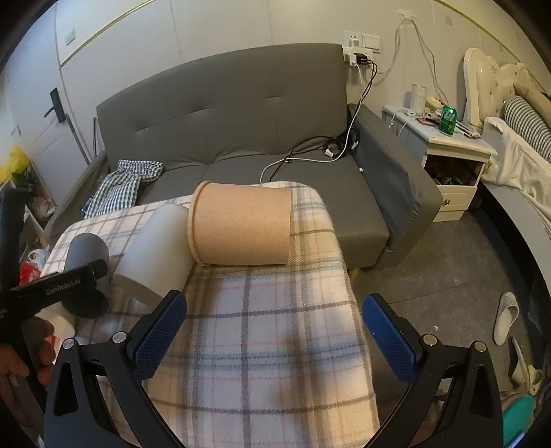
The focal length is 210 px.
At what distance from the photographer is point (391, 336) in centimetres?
7.3

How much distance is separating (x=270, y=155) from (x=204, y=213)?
2.260 ft

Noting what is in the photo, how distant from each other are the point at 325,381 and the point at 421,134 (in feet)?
2.604

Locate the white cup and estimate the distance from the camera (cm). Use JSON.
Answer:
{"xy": [162, 248], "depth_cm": 17.3}

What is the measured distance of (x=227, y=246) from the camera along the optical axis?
0.182m

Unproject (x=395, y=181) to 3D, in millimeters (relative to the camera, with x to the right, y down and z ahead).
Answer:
(315, -131, 482)

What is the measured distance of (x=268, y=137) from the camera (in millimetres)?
776

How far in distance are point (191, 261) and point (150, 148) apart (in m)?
0.852

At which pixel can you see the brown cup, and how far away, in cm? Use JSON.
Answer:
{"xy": [241, 227], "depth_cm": 17.5}

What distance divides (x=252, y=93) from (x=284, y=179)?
36.3 cm

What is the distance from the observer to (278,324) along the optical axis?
17.8 cm

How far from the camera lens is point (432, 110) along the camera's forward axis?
697 millimetres

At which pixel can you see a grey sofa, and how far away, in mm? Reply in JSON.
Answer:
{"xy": [241, 131], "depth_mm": 760}

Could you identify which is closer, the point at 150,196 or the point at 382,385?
the point at 382,385

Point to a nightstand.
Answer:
(451, 145)

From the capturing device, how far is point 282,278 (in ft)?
0.689

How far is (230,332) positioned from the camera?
176mm

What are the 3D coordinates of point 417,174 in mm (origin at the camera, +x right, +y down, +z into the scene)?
(353, -141, 426)

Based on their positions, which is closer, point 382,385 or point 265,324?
point 265,324

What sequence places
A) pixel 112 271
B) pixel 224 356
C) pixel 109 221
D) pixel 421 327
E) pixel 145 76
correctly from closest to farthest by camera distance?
1. pixel 224 356
2. pixel 112 271
3. pixel 109 221
4. pixel 421 327
5. pixel 145 76

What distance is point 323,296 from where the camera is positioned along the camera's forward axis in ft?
0.628
